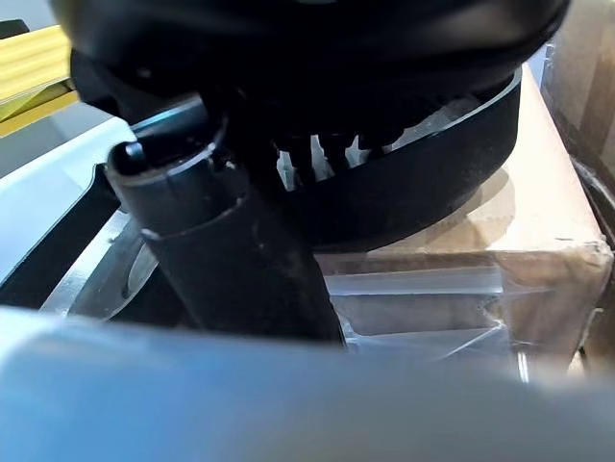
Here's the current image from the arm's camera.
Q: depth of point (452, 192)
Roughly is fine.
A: 0.10 m.
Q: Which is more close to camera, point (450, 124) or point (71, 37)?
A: Point (71, 37).
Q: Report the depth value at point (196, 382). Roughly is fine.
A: 0.08 m.
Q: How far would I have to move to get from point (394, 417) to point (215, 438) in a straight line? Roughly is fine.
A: 0.05 m.
